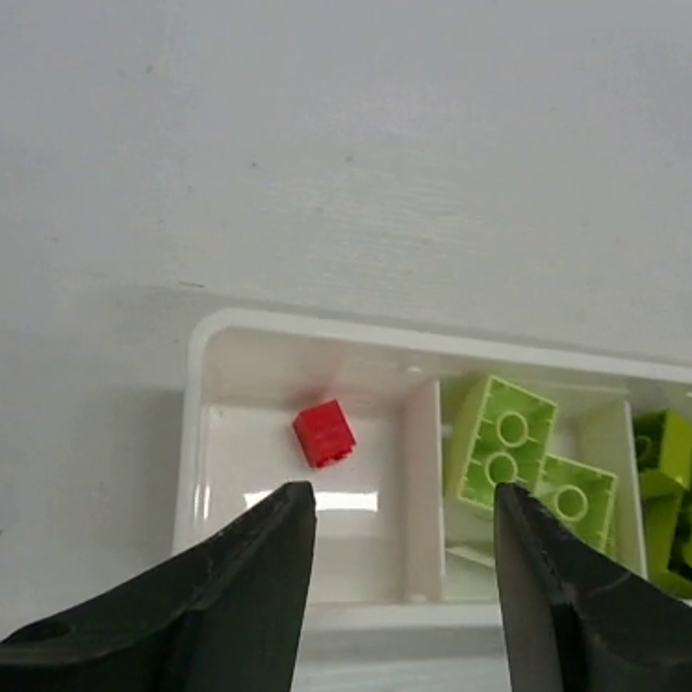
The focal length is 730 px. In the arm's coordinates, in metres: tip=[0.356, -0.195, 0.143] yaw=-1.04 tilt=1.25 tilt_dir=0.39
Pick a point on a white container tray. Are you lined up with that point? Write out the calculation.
White container tray: pixel (390, 570)
Where the gripper would land if it went straight down: (290, 575)
Gap right in the image ~ 0.038 m
Gap up in the image ~ 0.003 m
Image right, in the arm's axes = (cos(yaw), sin(yaw)) = (cos(-1.04), sin(-1.04)) = (0.506, -0.862)
Image up, in the arm's axes = (-sin(yaw), cos(yaw)) = (0.862, 0.506)
Move = gap right * image right + gap up * image up = 0.038 * (0.506, -0.862) + 0.003 * (0.862, 0.506) = (0.022, -0.031) m
New position = tip + move = (0.356, -0.195) + (0.022, -0.031) = (0.378, -0.226) m
Distance to move = sqrt(0.022**2 + (-0.031)**2) = 0.038 m
Lined up (within 0.02 m)? 0.038 >= 0.02, so no
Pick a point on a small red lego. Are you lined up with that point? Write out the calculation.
Small red lego: pixel (323, 435)
Where the gripper would land if it went straight down: (290, 575)
Gap right in the image ~ 0.005 m
Gap up in the image ~ 0.050 m
Image right, in the arm's axes = (cos(yaw), sin(yaw)) = (cos(-1.04), sin(-1.04)) = (0.506, -0.862)
Image up, in the arm's axes = (-sin(yaw), cos(yaw)) = (0.862, 0.506)
Move = gap right * image right + gap up * image up = 0.005 * (0.506, -0.862) + 0.050 * (0.862, 0.506) = (0.046, 0.021) m
New position = tip + move = (0.356, -0.195) + (0.046, 0.021) = (0.402, -0.174) m
Distance to move = sqrt(0.046**2 + 0.021**2) = 0.051 m
Lined up (within 0.02 m)? 0.051 >= 0.02, so no
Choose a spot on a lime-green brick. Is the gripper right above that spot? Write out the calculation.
Lime-green brick: pixel (505, 422)
Where the gripper would land if it went straight down: (290, 575)
Gap right in the image ~ 0.067 m
Gap up in the image ~ 0.053 m
Image right, in the arm's axes = (cos(yaw), sin(yaw)) = (cos(-1.04), sin(-1.04)) = (0.506, -0.862)
Image up, in the arm's axes = (-sin(yaw), cos(yaw)) = (0.862, 0.506)
Move = gap right * image right + gap up * image up = 0.067 * (0.506, -0.862) + 0.053 * (0.862, 0.506) = (0.080, -0.031) m
New position = tip + move = (0.356, -0.195) + (0.080, -0.031) = (0.436, -0.226) m
Distance to move = sqrt(0.080**2 + (-0.031)**2) = 0.086 m
Lined up (within 0.02 m)? 0.086 >= 0.02, so no
